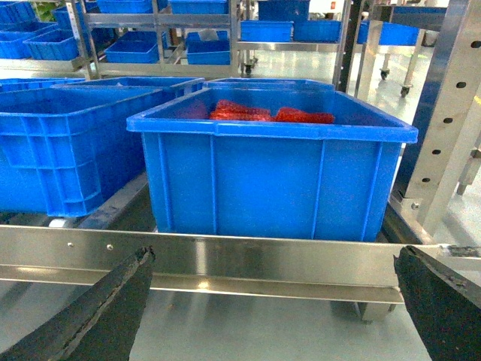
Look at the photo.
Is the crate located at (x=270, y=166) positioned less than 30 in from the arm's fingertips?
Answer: Yes
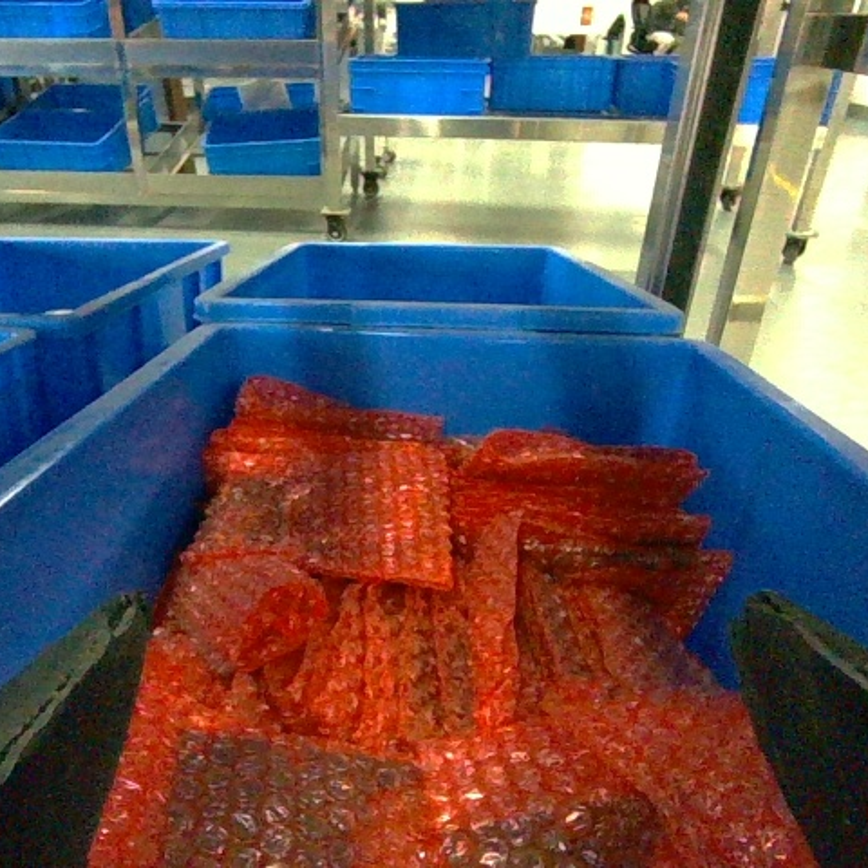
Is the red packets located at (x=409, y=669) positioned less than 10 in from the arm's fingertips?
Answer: Yes
